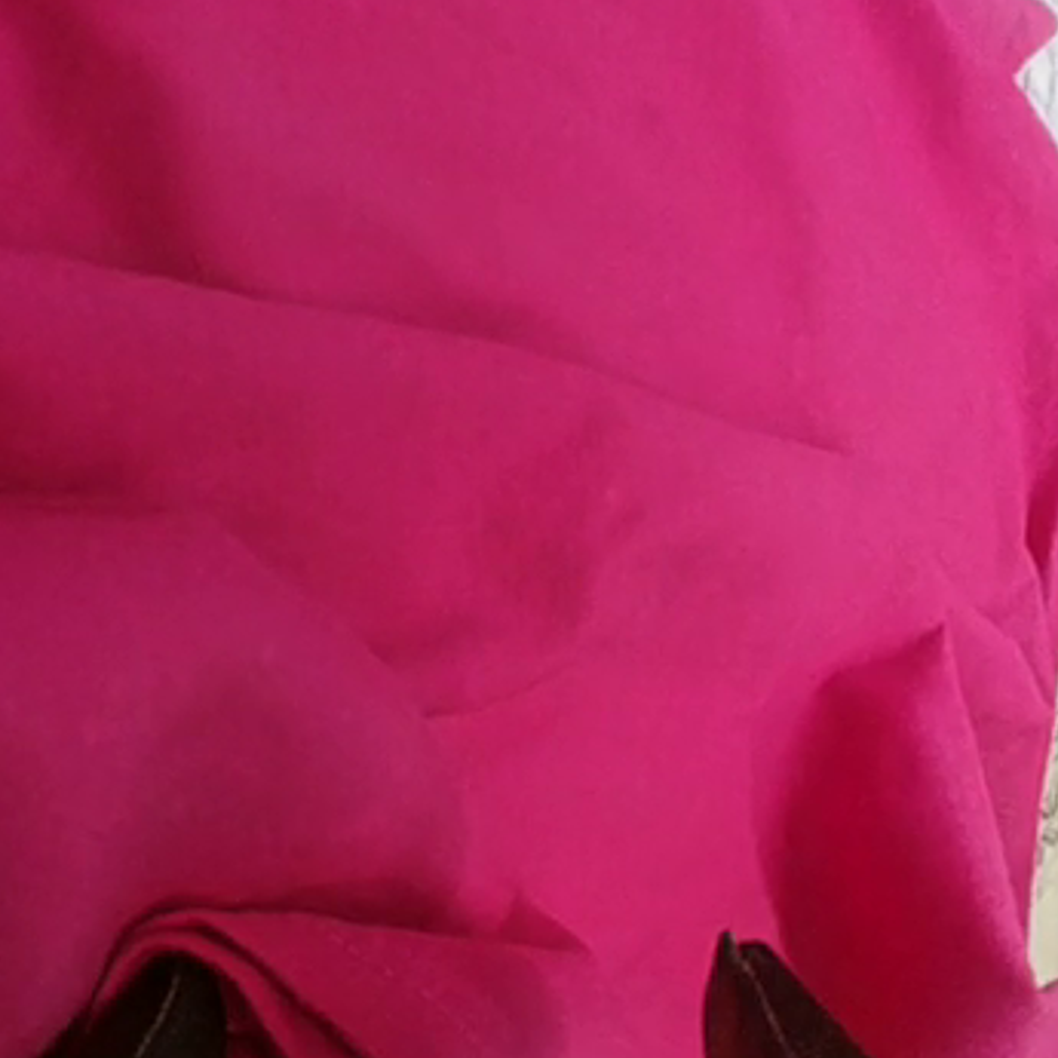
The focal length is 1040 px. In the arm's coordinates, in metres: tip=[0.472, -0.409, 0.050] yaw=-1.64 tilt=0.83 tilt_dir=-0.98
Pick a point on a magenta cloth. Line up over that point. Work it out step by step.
Magenta cloth: pixel (274, 363)
Where the gripper would land: (441, 989)
Offset right in the picture ≈ -0.005 m
Offset up in the picture ≈ 0.064 m
Picture right, in the arm's axes = (cos(yaw), sin(yaw)) = (cos(-1.64), sin(-1.64)) = (-0.069, -0.998)
Picture up, in the arm's axes = (-sin(yaw), cos(yaw)) = (0.998, -0.069)
Move = offset right * picture right + offset up * picture up = -0.005 * (-0.069, -0.998) + 0.064 * (0.998, -0.069) = (0.064, 0.001) m
New position = tip + move = (0.472, -0.409) + (0.064, 0.001) = (0.536, -0.408) m
Distance to move = sqrt(0.064^2 + 0.001^2) = 0.064 m
Lined up before the move (within 0.02 m)? 0.064 >= 0.02, so no
